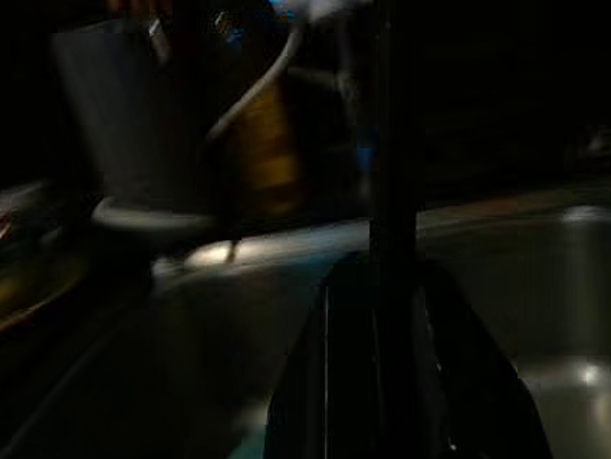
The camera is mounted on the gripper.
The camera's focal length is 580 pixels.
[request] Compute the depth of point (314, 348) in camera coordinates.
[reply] Estimated at 7.6 cm.
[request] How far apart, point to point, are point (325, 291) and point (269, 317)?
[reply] About 52.3 cm, straight-line.
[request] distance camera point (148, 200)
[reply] Somewhere near 61.8 cm.
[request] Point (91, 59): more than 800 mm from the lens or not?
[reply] Nope.
